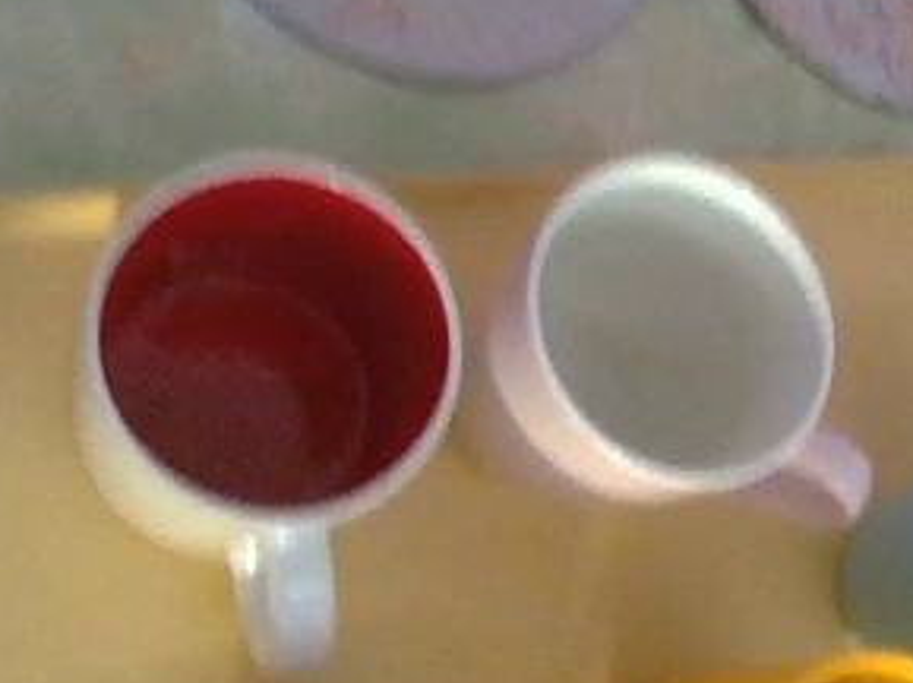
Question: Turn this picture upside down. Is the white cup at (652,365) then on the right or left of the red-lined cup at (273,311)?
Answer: left

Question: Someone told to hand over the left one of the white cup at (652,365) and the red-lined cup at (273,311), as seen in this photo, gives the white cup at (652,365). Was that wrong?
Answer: yes

